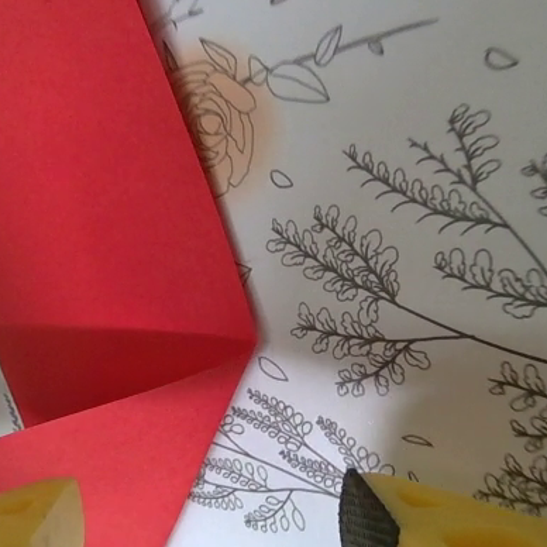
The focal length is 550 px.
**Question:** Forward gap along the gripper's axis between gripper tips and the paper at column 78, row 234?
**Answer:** ~55 mm

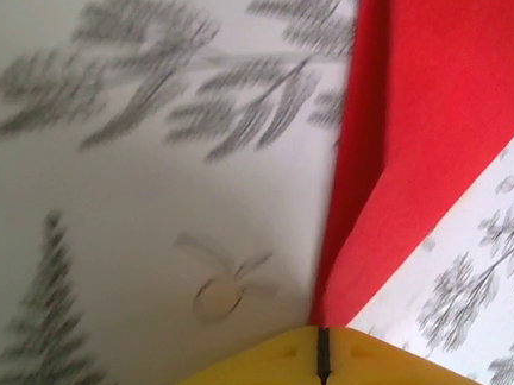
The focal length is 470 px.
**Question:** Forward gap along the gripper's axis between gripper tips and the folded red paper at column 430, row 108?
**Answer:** ~31 mm

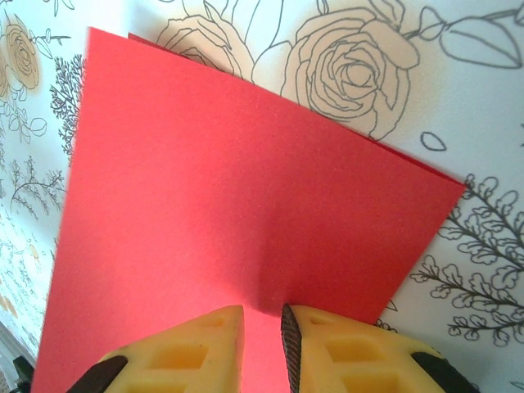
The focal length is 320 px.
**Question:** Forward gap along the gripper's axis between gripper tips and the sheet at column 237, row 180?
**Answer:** ~7 mm

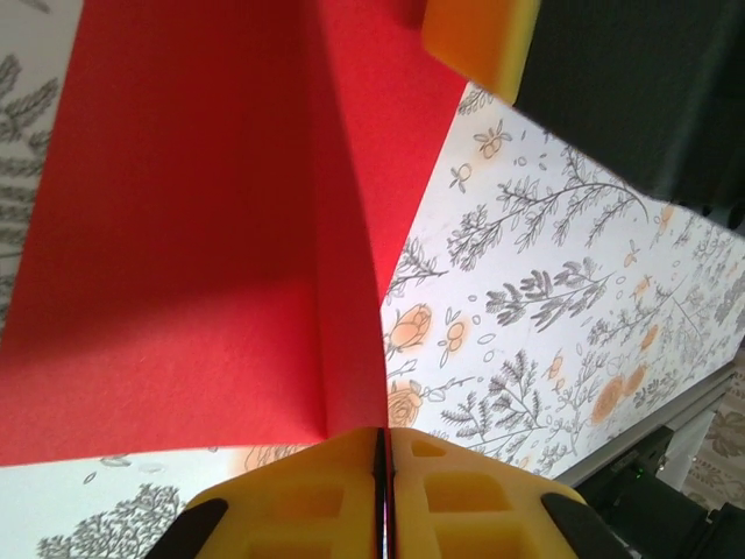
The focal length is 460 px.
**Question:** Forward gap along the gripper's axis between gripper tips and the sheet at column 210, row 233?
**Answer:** ~33 mm

